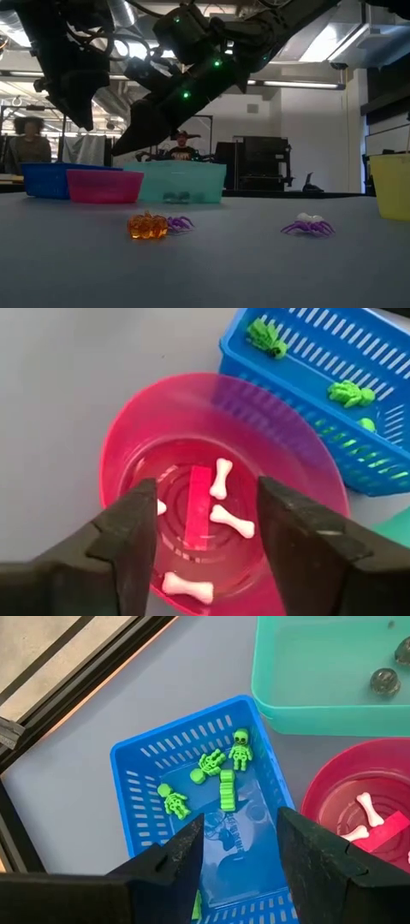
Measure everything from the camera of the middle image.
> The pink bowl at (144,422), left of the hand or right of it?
left
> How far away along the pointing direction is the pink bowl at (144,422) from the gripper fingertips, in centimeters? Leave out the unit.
7.4
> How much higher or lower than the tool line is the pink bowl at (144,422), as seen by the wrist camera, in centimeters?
0.3 up
